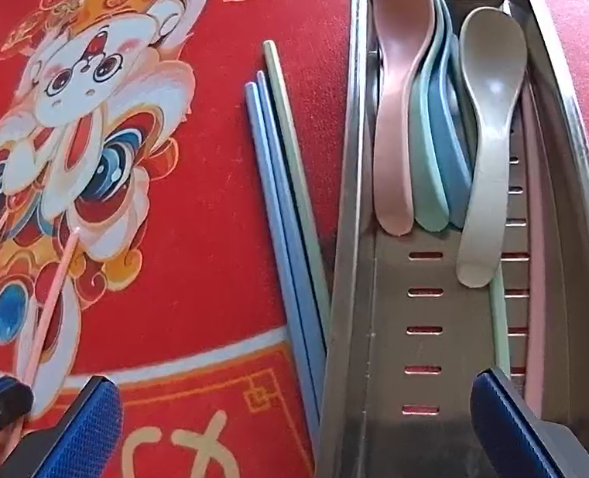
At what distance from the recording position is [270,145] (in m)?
0.237

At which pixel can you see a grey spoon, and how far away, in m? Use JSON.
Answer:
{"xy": [489, 129], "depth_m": 0.188}

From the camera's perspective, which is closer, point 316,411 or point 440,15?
point 316,411

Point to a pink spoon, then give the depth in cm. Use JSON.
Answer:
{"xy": [395, 90], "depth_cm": 20.5}

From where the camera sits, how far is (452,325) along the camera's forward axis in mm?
179

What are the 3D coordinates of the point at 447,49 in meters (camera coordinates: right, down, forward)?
(0.075, -0.093, 0.213)

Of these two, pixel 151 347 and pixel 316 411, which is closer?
pixel 316 411

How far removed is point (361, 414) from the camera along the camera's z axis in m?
0.172

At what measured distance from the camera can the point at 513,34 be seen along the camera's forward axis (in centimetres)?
21.1

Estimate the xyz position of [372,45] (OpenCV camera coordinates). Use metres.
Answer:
(0.038, -0.094, 0.217)

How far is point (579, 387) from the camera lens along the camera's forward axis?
142 mm

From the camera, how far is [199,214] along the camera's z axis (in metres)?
0.239

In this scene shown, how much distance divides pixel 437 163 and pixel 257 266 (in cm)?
9.2

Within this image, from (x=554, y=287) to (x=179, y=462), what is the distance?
0.570 ft

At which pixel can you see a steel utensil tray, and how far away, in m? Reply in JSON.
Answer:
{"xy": [586, 176], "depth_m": 0.148}

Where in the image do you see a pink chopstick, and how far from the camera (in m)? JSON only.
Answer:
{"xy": [535, 237], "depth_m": 0.182}

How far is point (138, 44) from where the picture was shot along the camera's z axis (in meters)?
0.325

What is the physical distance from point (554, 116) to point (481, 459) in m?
0.141

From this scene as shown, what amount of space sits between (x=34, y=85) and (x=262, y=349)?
31.9 cm

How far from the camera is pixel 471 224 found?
0.175 metres

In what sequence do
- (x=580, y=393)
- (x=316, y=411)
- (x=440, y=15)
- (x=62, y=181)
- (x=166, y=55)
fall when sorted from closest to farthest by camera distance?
(x=580, y=393) → (x=316, y=411) → (x=440, y=15) → (x=62, y=181) → (x=166, y=55)
